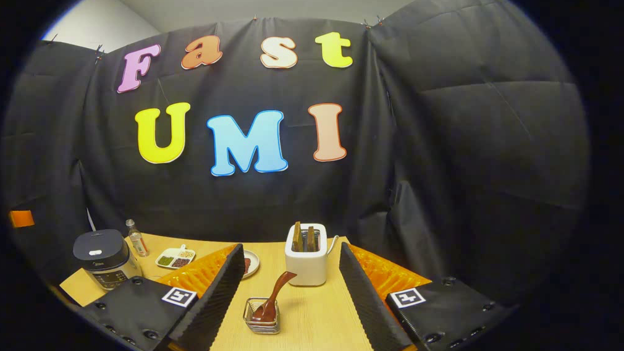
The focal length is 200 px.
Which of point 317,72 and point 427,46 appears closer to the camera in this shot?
point 427,46

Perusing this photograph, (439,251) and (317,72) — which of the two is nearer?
(439,251)

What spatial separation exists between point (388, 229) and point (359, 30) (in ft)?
4.499

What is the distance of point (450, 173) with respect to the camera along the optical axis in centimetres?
64.6

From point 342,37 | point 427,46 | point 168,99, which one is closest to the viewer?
point 427,46

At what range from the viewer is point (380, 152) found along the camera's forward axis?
97.8cm

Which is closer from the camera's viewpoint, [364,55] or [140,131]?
[140,131]

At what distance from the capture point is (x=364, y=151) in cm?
98.7

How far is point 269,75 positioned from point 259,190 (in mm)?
637

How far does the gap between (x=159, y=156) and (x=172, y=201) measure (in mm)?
269

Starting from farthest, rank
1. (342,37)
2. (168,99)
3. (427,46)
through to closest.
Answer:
(342,37) → (168,99) → (427,46)

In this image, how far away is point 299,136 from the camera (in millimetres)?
903

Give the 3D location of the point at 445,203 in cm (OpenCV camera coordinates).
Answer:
(55.5, 13.9, 68.0)

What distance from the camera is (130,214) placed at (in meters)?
0.740

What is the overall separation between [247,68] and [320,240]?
91.1 centimetres

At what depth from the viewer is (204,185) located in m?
0.834

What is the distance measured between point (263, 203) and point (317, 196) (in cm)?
26.5

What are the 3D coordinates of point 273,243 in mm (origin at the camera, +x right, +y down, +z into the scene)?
(-166, 348, 827)

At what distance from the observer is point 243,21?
0.735 metres

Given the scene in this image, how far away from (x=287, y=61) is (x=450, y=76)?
0.773 meters

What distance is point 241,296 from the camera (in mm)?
469

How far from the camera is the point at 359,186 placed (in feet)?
3.299

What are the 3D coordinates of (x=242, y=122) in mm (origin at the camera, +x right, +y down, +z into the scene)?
(-313, -274, 831)
